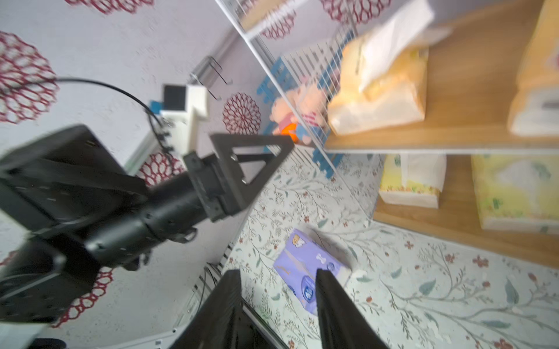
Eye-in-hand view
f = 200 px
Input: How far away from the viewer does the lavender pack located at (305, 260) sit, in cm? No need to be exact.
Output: That's 41 centimetres.
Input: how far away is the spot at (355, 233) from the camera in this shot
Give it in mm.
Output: 438 millimetres.
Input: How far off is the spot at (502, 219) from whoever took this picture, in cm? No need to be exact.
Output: That's 27 centimetres.
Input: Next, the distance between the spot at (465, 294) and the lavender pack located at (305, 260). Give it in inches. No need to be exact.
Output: Close to 10 inches.
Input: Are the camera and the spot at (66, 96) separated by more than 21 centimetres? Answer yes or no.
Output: Yes
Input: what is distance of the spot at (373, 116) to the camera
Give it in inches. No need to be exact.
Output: The depth is 8 inches.
